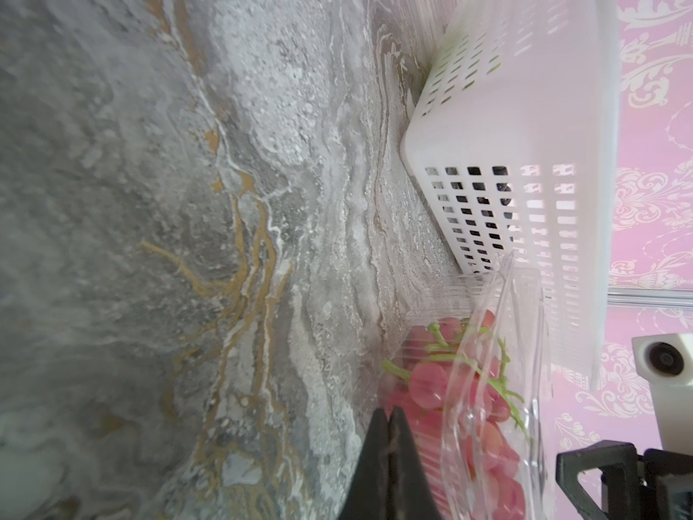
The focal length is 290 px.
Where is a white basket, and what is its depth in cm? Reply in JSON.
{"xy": [509, 145], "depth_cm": 13.4}
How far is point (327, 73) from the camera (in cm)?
13.4
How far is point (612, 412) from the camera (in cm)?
67.8
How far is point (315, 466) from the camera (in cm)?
12.1
